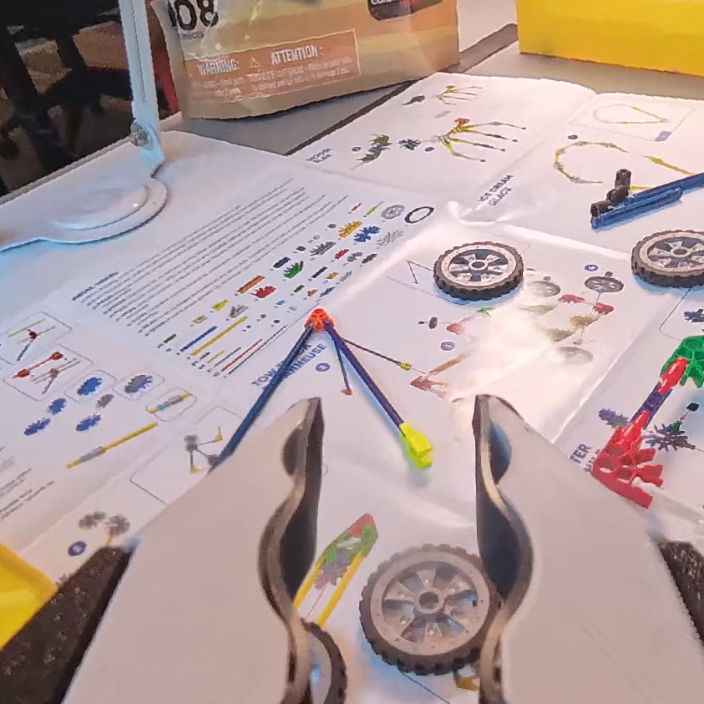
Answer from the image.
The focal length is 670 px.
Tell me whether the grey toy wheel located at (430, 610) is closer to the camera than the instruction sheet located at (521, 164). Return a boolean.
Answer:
true
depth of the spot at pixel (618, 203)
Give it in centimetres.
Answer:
approximately 39.0 cm
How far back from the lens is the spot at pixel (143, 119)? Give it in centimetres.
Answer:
approximately 51.8 cm
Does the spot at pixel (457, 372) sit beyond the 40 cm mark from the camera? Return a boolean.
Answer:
false
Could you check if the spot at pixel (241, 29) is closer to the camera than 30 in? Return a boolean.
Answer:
true
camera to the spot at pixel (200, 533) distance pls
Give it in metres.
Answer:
approximately 0.096 m
